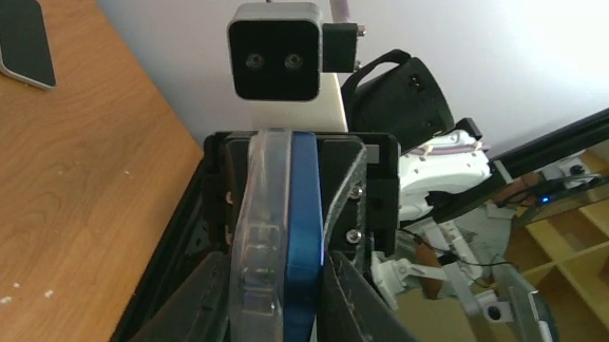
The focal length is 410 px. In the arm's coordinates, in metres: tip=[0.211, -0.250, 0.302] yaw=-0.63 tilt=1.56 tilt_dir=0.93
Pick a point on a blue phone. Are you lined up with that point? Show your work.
Blue phone: pixel (300, 220)
Spot straight below the gripper: below the picture
Gap right in the picture ≈ -0.008 m
Gap up in the picture ≈ 0.004 m
Picture right, in the arm's axes = (cos(yaw), sin(yaw)) = (cos(-0.63), sin(-0.63)) = (0.808, -0.589)
Picture up, in the arm's axes = (-sin(yaw), cos(yaw)) = (0.589, 0.808)
Move = gap right * picture right + gap up * picture up = -0.008 * (0.808, -0.589) + 0.004 * (0.589, 0.808) = (-0.004, 0.008) m
Target = tip + move = (0.211, -0.250) + (-0.004, 0.008) = (0.207, -0.242) m
Distance to move = sqrt((-0.004)^2 + 0.008^2) = 0.009 m
Lined up (within 0.02 m)? 0.009 < 0.02, so yes
